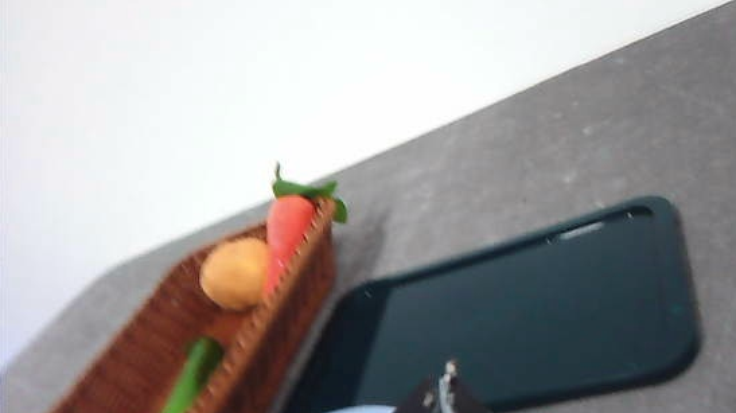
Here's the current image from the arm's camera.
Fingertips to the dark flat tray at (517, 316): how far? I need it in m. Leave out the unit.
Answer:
0.248
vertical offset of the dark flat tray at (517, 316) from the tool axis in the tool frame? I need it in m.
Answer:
down: 0.088
